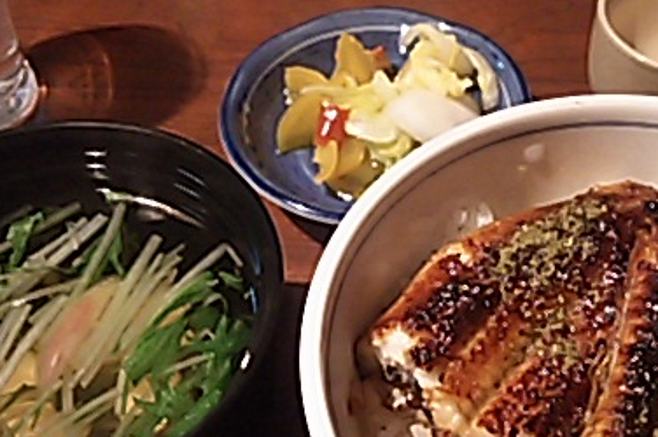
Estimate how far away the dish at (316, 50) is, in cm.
35.6
